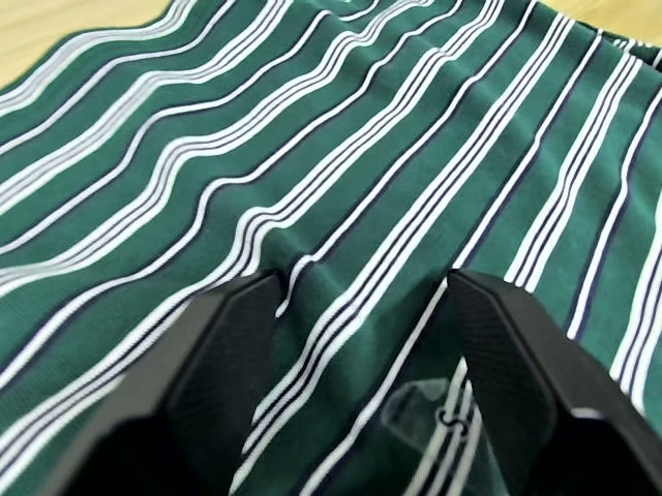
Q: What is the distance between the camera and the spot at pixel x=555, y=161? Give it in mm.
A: around 125 mm
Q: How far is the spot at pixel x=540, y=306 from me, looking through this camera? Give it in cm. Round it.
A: around 7 cm
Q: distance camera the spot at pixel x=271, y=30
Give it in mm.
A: around 151 mm
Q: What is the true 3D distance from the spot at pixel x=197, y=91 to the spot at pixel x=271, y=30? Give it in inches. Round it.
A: around 2 in
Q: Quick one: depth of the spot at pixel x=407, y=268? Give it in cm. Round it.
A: around 10 cm
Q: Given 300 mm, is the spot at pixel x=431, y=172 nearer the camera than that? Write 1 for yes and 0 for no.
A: 1
